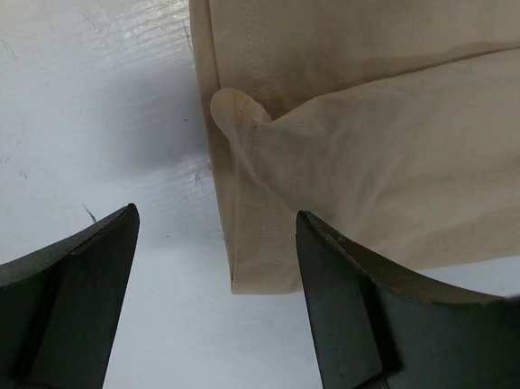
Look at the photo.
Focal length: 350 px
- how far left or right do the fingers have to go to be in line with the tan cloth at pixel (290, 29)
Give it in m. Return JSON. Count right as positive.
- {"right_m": 0.031}
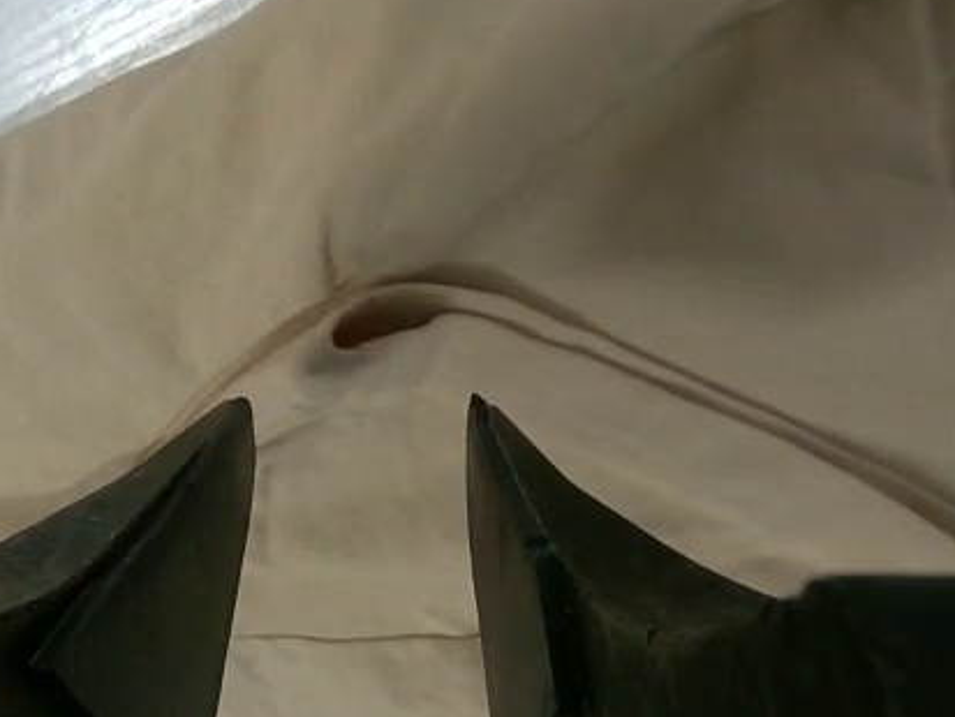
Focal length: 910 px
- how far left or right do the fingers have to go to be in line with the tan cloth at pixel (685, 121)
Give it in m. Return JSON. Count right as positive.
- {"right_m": 0.057}
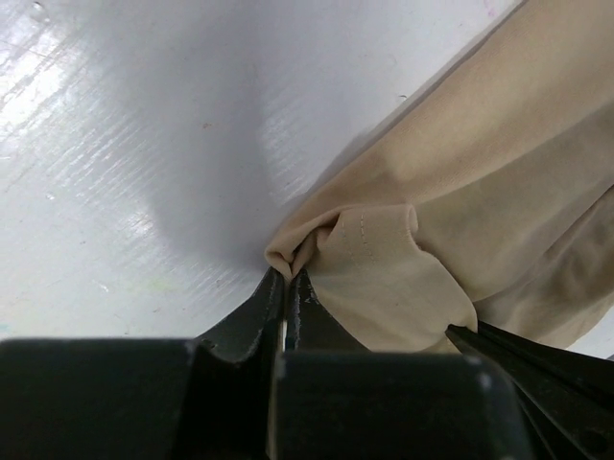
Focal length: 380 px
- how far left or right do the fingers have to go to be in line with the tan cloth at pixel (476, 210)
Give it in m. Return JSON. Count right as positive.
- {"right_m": 0.077}
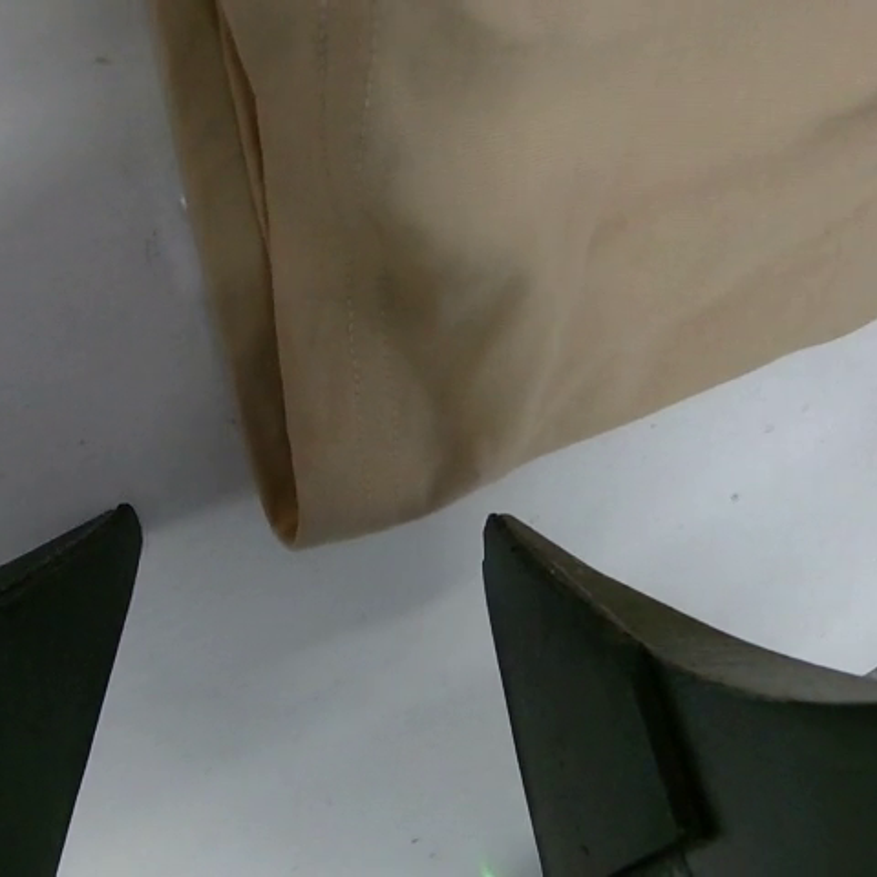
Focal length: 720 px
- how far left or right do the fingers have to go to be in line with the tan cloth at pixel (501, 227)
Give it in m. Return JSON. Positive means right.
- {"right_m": 0.036}
